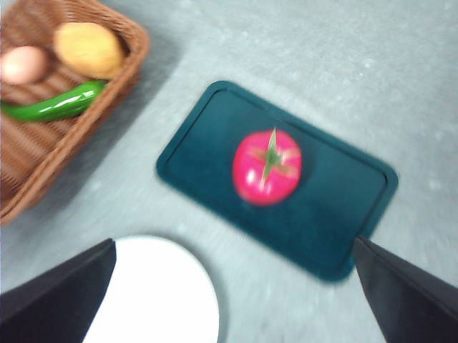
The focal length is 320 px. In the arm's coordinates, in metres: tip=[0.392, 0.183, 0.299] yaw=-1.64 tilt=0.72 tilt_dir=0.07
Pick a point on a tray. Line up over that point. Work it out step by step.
Tray: pixel (343, 215)
Going straight down, the gripper lands at: (259, 272)
Error right in the image ≈ 0.099 m
Error up in the image ≈ 0.064 m
Image right, in the arm's axes = (cos(yaw), sin(yaw)) = (cos(-1.64), sin(-1.64)) = (-0.069, -0.998)
Image up, in the arm's axes = (-sin(yaw), cos(yaw)) = (0.998, -0.069)
Move = error right · image right + error up · image up = 0.099 · (-0.069, -0.998) + 0.064 · (0.998, -0.069) = (0.057, -0.103) m
New position = tip + move = (0.392, 0.183) + (0.057, -0.103) = (0.449, 0.080) m
Length of the move = √(0.057² + (-0.103)²) = 0.118 m
Lined up already (within 0.02 m)? 0.118 ≥ 0.02, so no
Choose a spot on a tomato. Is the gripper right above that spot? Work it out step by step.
Tomato: pixel (266, 166)
Going straight down, the gripper lands at: (259, 272)
Error right in the image ≈ 0.011 m
Error up in the image ≈ 0.101 m
Image right, in the arm's axes = (cos(yaw), sin(yaw)) = (cos(-1.64), sin(-1.64)) = (-0.069, -0.998)
Image up, in the arm's axes = (-sin(yaw), cos(yaw)) = (0.998, -0.069)
Move = error right · image right + error up · image up = 0.011 · (-0.069, -0.998) + 0.101 · (0.998, -0.069) = (0.100, -0.018) m
New position = tip + move = (0.392, 0.183) + (0.100, -0.018) = (0.492, 0.165) m
Length of the move = √(0.100² + (-0.018)²) = 0.102 m
Lined up (within 0.02 m)? 0.102 ≥ 0.02, so no
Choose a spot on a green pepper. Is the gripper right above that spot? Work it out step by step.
Green pepper: pixel (54, 106)
Going straight down, the gripper lands at: (259, 272)
Error right in the image ≈ -0.242 m
Error up in the image ≈ 0.186 m
Image right, in the arm's axes = (cos(yaw), sin(yaw)) = (cos(-1.64), sin(-1.64)) = (-0.069, -0.998)
Image up, in the arm's axes = (-sin(yaw), cos(yaw)) = (0.998, -0.069)
Move = error right · image right + error up · image up = -0.242 · (-0.069, -0.998) + 0.186 · (0.998, -0.069) = (0.202, 0.229) m
New position = tip + move = (0.392, 0.183) + (0.202, 0.229) = (0.594, 0.412) m
Length of the move = √(0.202² + 0.229²) = 0.305 m
Lined up (within 0.02 m)? 0.305 ≥ 0.02, so no
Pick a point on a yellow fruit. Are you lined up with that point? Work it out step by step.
Yellow fruit: pixel (89, 48)
Going straight down, the gripper lands at: (259, 272)
Error right in the image ≈ -0.190 m
Error up in the image ≈ 0.242 m
Image right, in the arm's axes = (cos(yaw), sin(yaw)) = (cos(-1.64), sin(-1.64)) = (-0.069, -0.998)
Image up, in the arm's axes = (-sin(yaw), cos(yaw)) = (0.998, -0.069)
Move = error right · image right + error up · image up = -0.190 · (-0.069, -0.998) + 0.242 · (0.998, -0.069) = (0.255, 0.173) m
New position = tip + move = (0.392, 0.183) + (0.255, 0.173) = (0.647, 0.356) m
Length of the move = √(0.255² + 0.173²) = 0.308 m
Lined up (within 0.02 m)? 0.308 ≥ 0.02, so no
